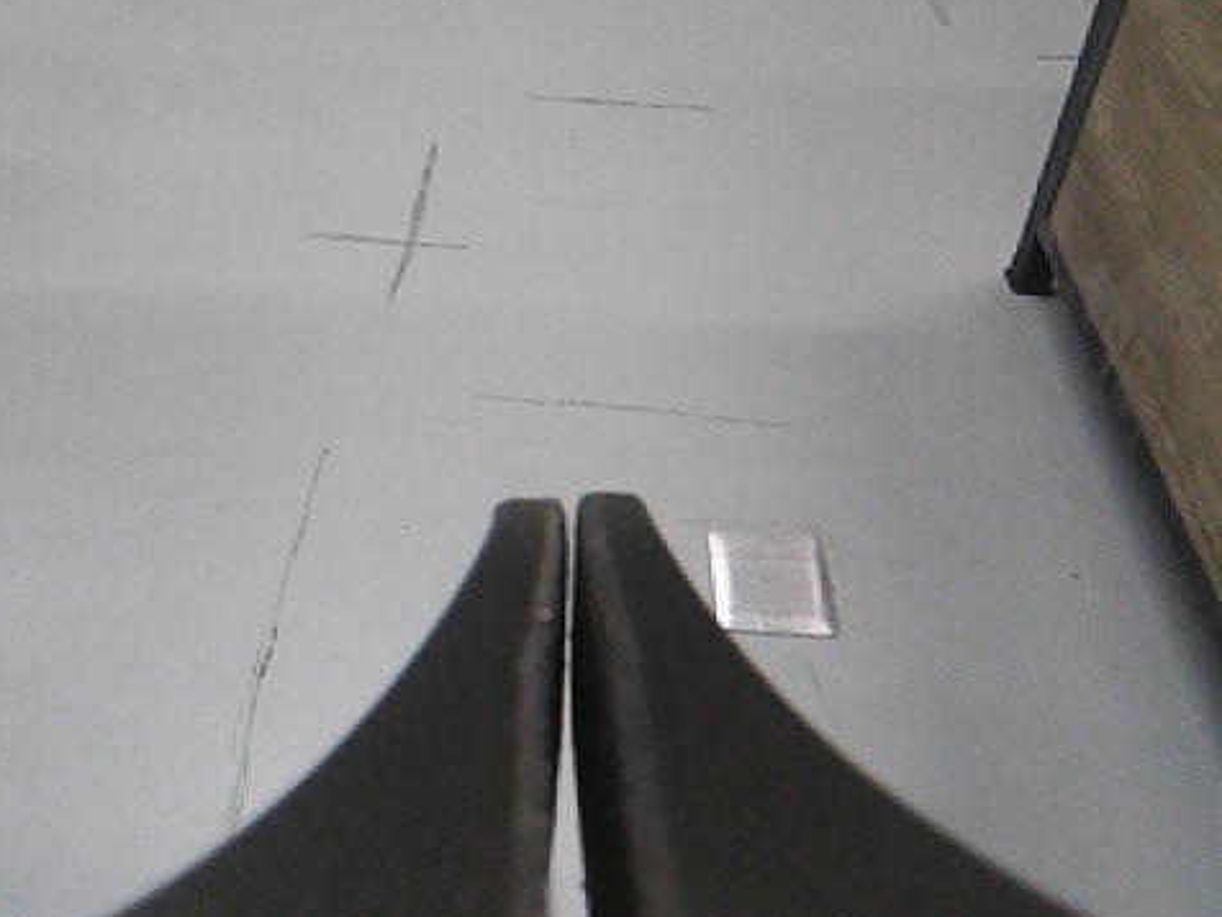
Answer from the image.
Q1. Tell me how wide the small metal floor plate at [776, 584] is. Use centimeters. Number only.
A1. 11.5

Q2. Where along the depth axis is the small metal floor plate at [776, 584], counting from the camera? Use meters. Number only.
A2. 1.226

